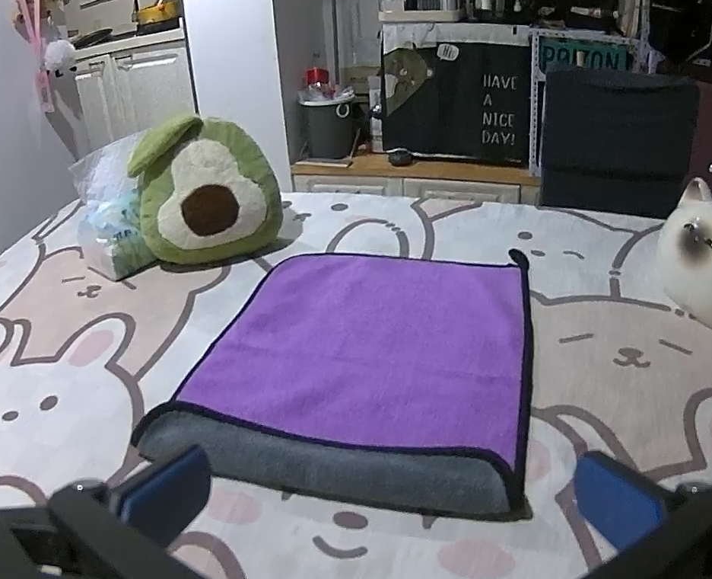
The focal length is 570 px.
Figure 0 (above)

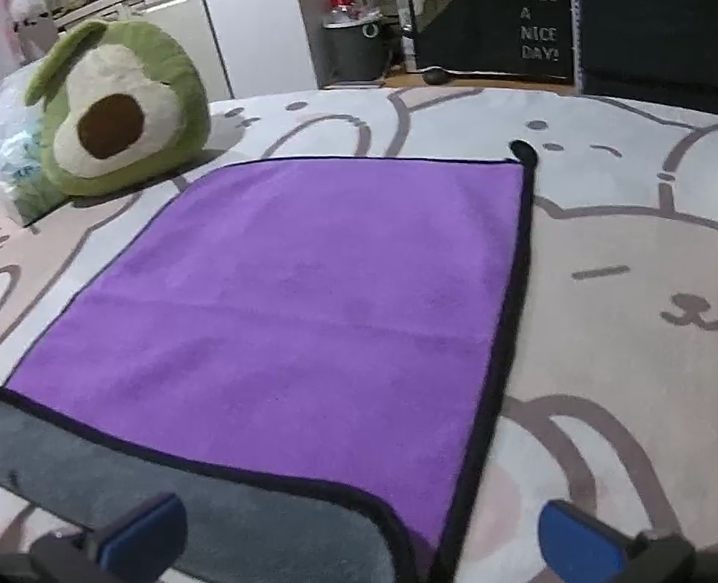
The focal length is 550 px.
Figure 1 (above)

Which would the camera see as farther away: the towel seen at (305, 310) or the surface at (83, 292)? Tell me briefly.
The surface at (83, 292), by depth.
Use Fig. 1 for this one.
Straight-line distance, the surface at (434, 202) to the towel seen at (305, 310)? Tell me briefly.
Roughly 0.123m.
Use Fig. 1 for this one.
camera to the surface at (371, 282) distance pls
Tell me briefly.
Close to 0.304m.
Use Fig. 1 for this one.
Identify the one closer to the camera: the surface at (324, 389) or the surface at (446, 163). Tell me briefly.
The surface at (324, 389), by the look of it.
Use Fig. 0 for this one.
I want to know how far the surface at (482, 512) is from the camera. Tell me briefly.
Maybe 0.342m.
